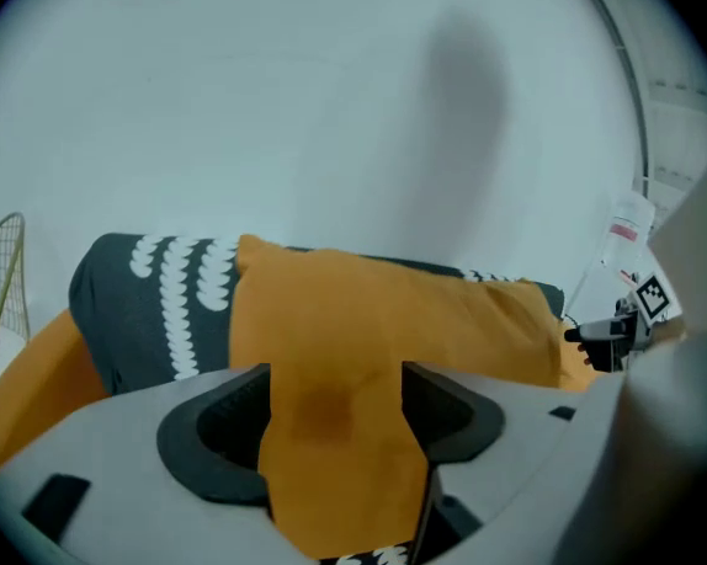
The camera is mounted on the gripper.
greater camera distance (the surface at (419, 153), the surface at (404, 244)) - the surface at (404, 244)
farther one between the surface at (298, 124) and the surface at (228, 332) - the surface at (228, 332)
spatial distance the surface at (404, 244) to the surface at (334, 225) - 13 centimeters
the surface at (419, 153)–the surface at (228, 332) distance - 41 centimeters
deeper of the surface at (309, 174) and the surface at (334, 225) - the surface at (334, 225)
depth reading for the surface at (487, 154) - 28 centimeters
